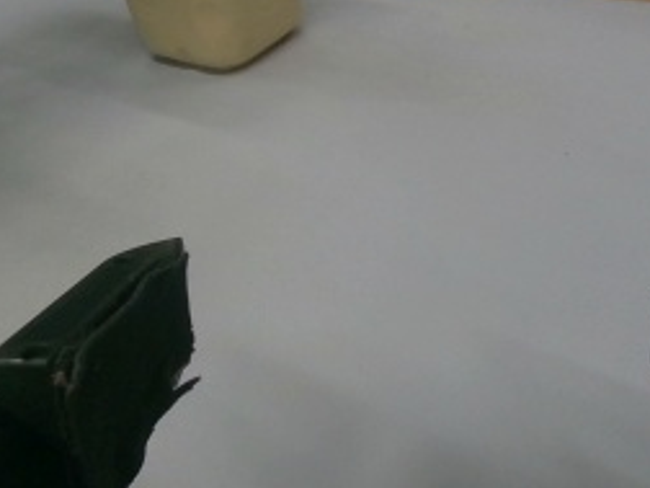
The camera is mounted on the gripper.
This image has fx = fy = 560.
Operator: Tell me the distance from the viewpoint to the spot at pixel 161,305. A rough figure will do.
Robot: 8 cm.
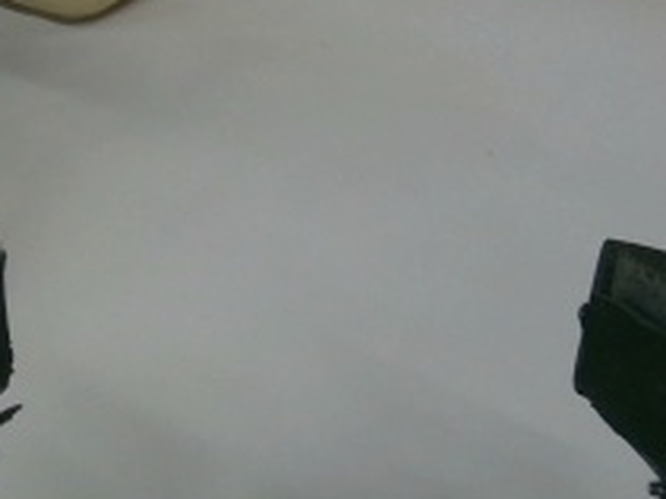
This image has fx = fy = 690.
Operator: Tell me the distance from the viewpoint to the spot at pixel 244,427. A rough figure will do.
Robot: 17 cm.
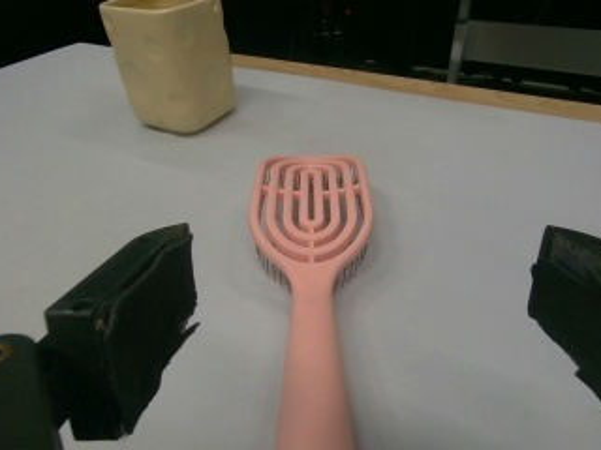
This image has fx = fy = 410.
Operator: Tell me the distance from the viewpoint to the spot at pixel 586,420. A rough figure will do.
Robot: 17 cm.
